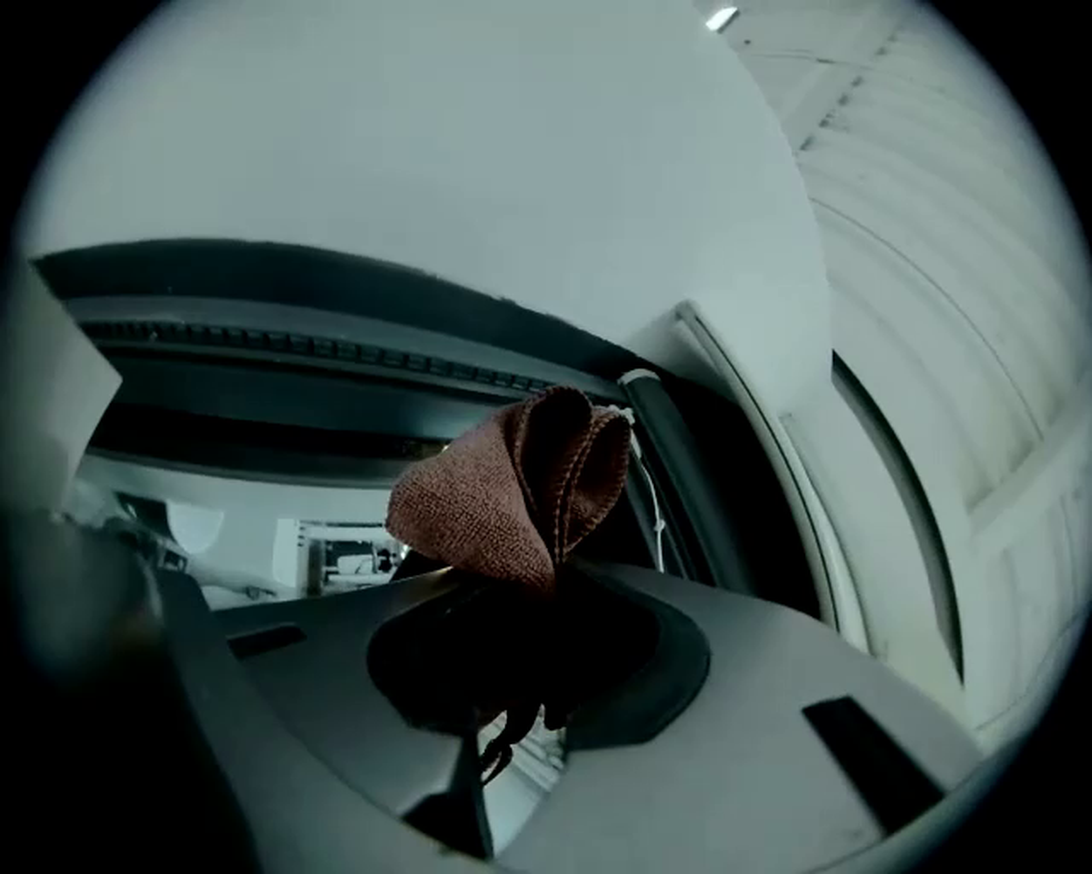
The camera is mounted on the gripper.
The real width of the reddish-brown knit cloth is roughly 6.5 cm.
The reddish-brown knit cloth lies at roughly 8.8 cm from the camera.
